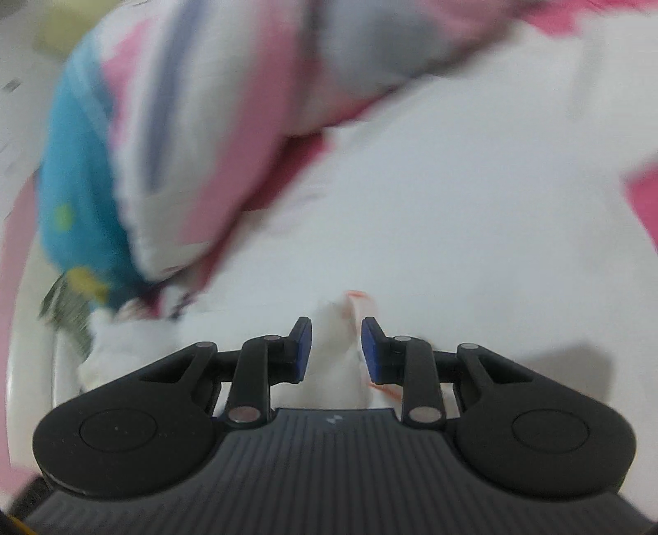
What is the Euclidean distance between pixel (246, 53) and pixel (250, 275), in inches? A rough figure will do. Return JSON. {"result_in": 10}
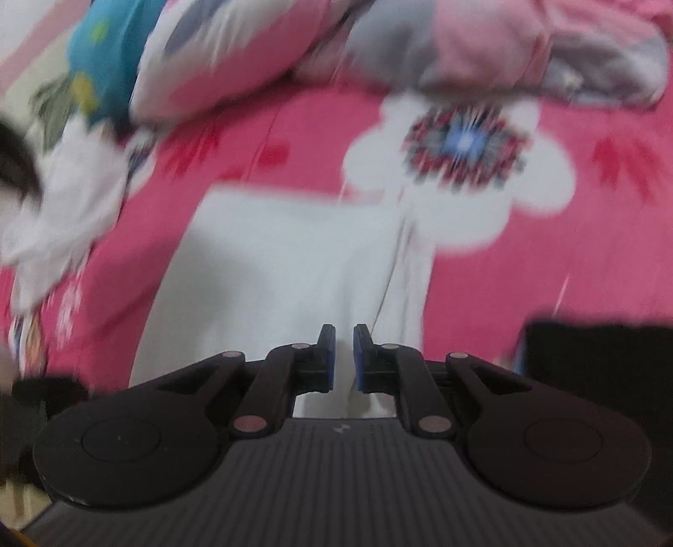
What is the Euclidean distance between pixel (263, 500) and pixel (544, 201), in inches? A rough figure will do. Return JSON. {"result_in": 11}
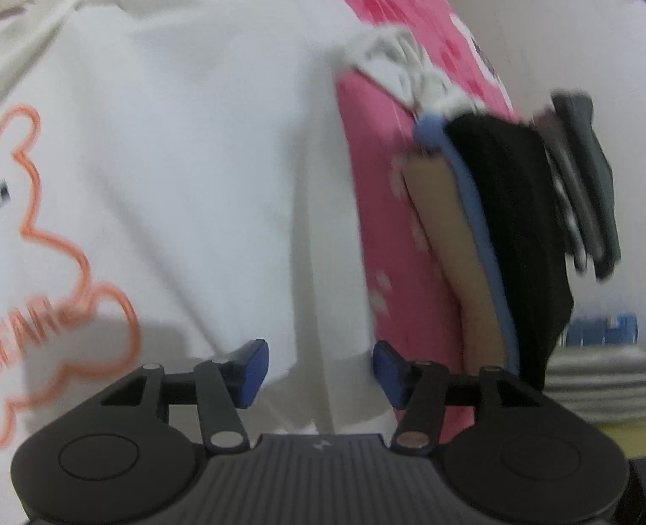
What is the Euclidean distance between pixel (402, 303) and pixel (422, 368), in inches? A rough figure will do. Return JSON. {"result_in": 5}
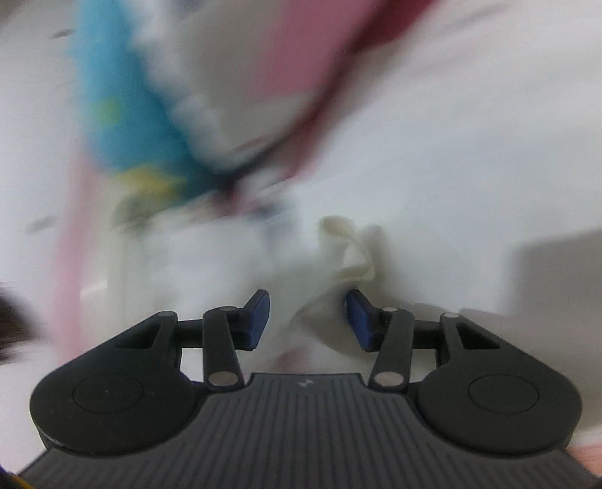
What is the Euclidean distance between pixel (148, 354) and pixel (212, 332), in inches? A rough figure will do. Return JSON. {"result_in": 1}
